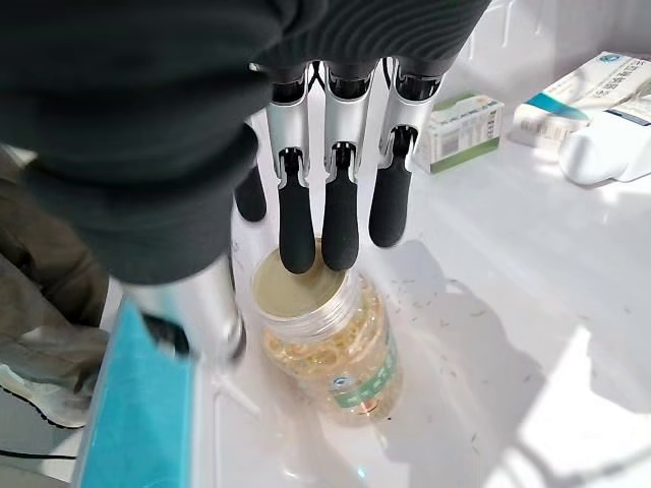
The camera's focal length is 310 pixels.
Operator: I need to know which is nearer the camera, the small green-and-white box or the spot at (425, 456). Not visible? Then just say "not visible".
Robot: The spot at (425, 456).
